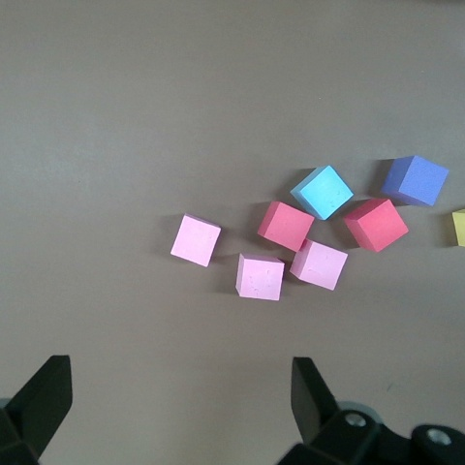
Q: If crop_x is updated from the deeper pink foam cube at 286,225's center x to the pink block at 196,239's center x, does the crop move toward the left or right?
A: left
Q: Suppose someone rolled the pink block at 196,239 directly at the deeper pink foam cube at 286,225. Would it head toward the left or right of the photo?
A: right
